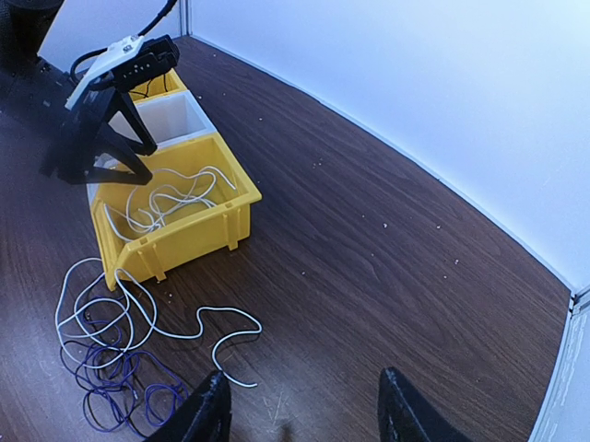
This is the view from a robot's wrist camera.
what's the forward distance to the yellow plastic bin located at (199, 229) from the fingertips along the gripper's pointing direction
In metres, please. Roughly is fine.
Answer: Roughly 0.20 metres.
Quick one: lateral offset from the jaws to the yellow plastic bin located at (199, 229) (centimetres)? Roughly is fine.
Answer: Should be 10 centimetres left.
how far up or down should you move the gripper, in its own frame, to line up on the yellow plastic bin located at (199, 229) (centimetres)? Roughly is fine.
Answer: Shift 4 centimetres down.
